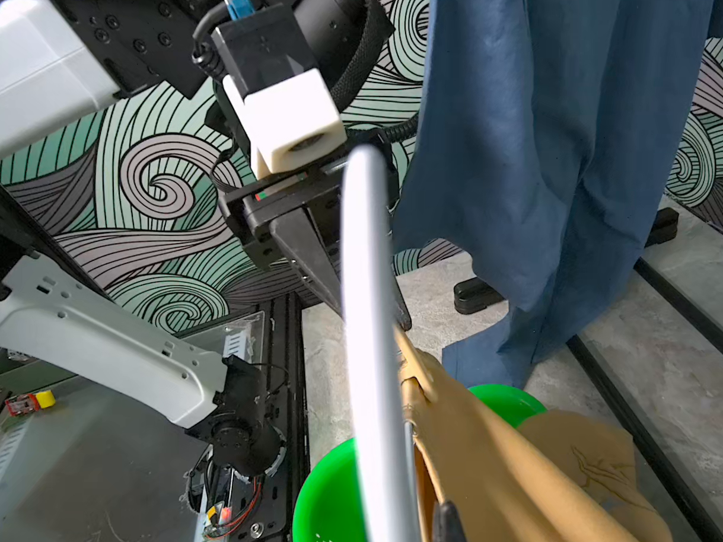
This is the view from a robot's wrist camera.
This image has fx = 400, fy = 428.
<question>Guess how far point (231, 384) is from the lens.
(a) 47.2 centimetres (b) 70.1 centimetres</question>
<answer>a</answer>
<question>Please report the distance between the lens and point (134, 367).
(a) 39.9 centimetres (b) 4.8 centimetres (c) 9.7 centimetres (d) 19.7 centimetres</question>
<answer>a</answer>
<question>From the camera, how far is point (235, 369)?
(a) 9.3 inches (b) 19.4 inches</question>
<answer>b</answer>
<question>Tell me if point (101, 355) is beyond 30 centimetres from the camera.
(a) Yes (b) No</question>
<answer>a</answer>
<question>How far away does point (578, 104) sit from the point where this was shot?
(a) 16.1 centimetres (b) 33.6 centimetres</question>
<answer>b</answer>
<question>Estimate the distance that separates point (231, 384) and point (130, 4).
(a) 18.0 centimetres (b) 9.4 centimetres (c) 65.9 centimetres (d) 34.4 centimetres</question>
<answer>d</answer>
